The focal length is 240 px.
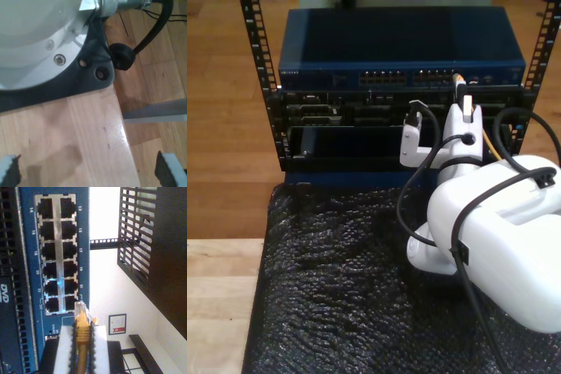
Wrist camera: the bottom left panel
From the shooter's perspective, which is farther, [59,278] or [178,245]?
[178,245]

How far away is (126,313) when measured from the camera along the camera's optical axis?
4.323 meters

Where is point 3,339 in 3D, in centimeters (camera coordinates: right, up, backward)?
(-6.5, -4.3, -17.1)

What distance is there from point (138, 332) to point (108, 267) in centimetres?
157.5

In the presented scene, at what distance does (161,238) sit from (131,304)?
12.880 feet

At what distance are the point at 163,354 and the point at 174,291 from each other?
159.03 inches

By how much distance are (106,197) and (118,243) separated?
2.050 metres

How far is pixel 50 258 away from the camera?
170 millimetres

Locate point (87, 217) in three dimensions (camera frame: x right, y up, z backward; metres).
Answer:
(-0.004, 0.044, -0.164)

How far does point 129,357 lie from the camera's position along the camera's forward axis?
13.673 ft

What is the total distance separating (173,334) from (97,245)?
320.2 centimetres

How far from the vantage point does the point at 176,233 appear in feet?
1.139

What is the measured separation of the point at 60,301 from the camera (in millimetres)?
184

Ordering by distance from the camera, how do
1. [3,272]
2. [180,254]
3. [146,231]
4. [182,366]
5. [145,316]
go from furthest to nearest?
[145,316]
[182,366]
[146,231]
[180,254]
[3,272]

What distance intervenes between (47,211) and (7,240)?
33mm

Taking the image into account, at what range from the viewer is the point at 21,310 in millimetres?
166

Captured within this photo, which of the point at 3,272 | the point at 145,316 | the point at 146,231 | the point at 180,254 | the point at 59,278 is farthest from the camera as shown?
the point at 145,316

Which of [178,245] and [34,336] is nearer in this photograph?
[34,336]

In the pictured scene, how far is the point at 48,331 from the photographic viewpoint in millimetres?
192

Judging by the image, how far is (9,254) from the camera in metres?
0.150

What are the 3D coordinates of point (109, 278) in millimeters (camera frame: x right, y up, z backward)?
(253, 35, -3902)

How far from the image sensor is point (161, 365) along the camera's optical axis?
3.835 m

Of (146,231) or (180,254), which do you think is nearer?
(180,254)
